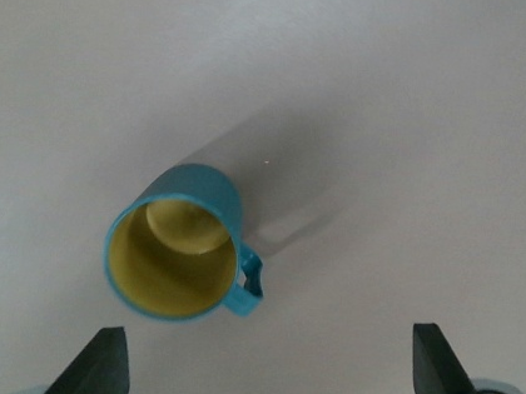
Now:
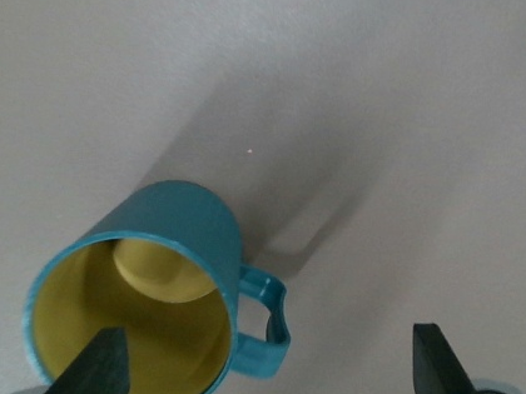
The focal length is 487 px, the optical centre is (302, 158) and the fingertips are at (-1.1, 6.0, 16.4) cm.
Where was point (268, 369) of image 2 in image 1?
[245, 310]
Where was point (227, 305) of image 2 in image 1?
[235, 251]
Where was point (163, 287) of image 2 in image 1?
[184, 241]
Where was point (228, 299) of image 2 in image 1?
[236, 248]
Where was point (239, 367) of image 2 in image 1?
[227, 303]
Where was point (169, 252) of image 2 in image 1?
[199, 210]
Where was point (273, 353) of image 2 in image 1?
[252, 300]
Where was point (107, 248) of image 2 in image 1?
[149, 211]
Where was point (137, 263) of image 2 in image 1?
[169, 222]
